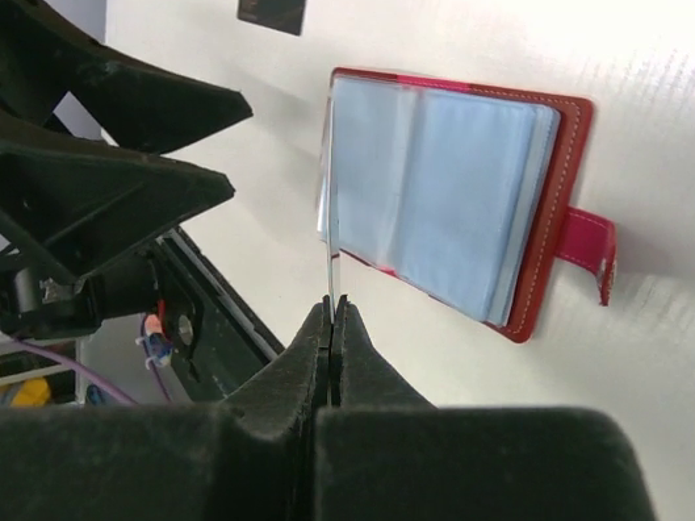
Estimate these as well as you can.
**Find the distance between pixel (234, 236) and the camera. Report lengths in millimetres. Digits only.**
421

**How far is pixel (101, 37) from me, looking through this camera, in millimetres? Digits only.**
658

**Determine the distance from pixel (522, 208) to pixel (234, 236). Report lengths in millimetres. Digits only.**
268

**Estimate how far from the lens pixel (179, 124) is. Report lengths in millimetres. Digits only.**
277

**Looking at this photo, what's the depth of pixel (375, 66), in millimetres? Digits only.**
276

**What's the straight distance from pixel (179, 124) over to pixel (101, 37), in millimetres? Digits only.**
492

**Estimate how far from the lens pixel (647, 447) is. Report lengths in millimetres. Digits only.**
192

